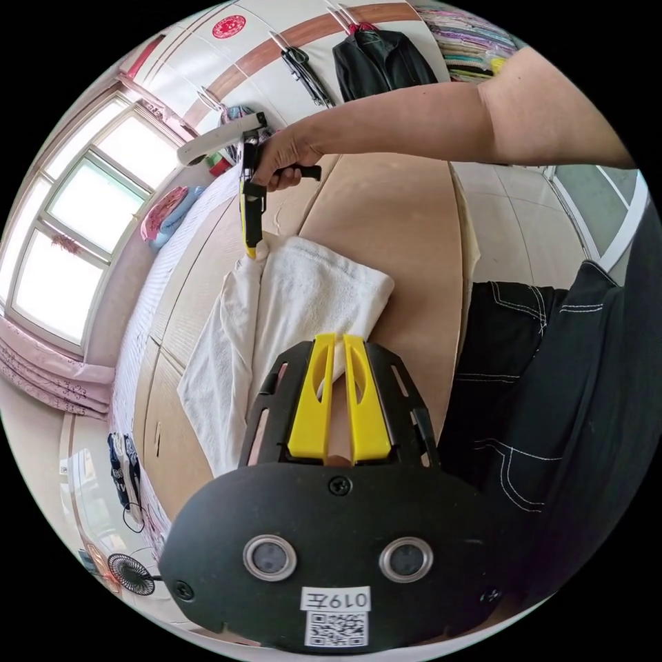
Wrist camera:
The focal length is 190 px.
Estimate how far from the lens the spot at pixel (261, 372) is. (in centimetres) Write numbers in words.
Twenty-six centimetres
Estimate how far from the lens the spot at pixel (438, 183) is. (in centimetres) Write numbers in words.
Twenty-six centimetres
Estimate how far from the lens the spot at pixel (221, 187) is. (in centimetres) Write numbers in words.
One hundred six centimetres
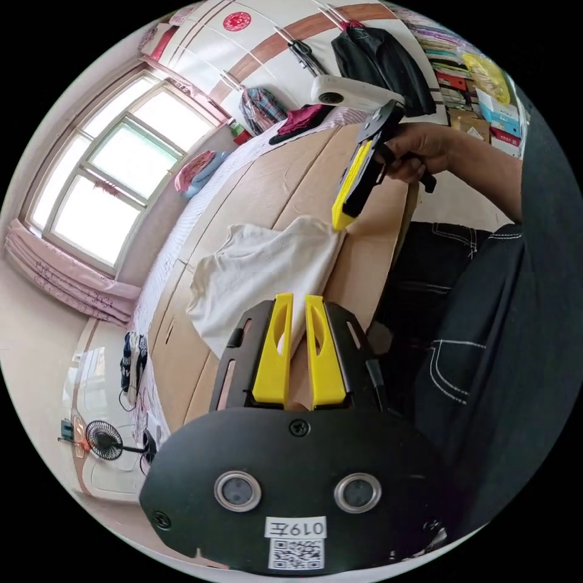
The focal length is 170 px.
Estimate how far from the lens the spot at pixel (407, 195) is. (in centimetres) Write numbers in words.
Twenty-four centimetres
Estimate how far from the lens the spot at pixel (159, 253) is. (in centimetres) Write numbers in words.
One hundred eighty-four centimetres
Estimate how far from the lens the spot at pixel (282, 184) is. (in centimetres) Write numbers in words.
Forty-eight centimetres
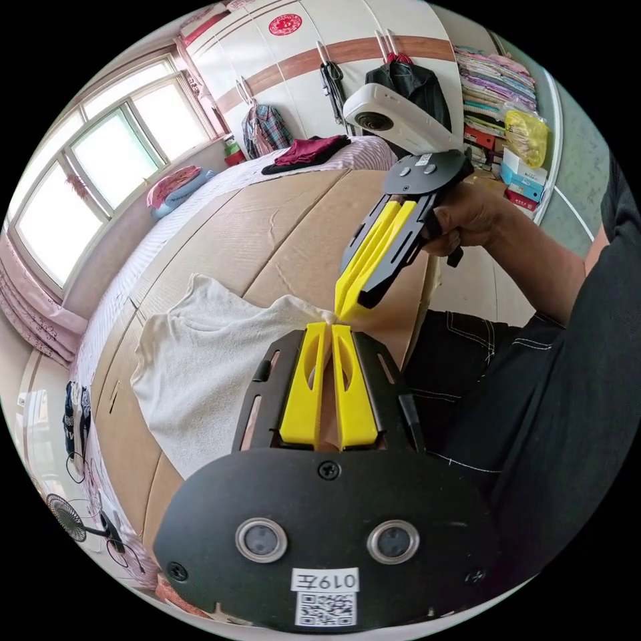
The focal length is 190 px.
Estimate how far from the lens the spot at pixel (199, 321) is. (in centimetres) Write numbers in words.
Thirty centimetres
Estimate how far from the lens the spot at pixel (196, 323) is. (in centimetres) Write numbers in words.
Twenty-nine centimetres
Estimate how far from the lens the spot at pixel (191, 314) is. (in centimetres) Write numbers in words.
Thirty-two centimetres
